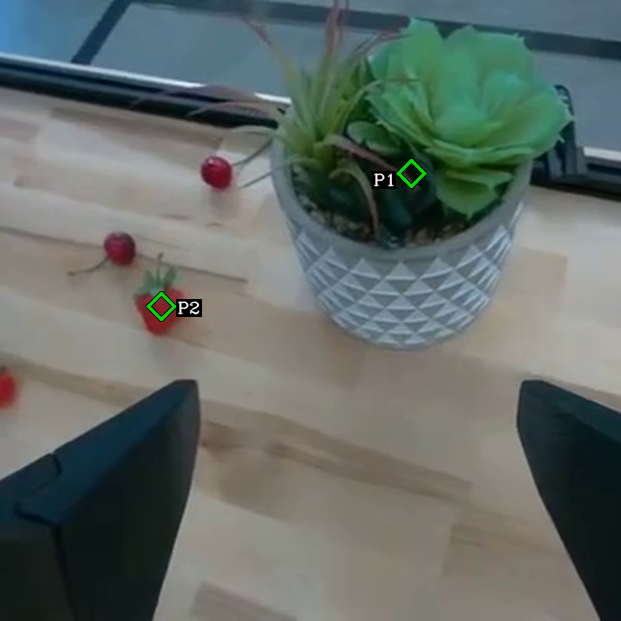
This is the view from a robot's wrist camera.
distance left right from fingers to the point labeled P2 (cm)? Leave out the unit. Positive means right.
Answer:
-11.8
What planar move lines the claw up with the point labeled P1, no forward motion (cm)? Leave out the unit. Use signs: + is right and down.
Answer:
(+2.9, -2.4)
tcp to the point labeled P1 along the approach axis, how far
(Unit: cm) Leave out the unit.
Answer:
15.7
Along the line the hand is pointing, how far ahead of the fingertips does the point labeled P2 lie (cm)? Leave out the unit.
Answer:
25.7
